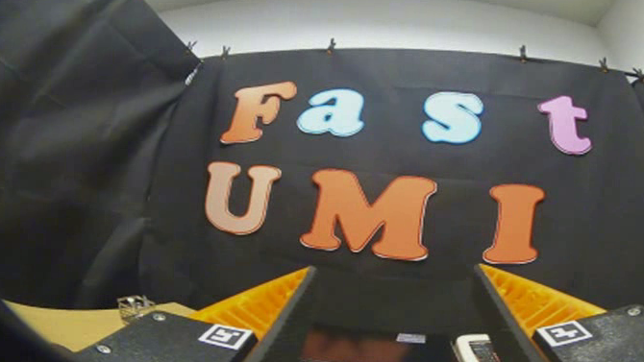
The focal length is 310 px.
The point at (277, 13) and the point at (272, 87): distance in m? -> 1.57
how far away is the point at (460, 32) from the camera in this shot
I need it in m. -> 1.95
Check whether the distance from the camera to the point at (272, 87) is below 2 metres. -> Yep
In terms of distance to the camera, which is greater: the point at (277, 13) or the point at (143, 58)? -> point at (277, 13)
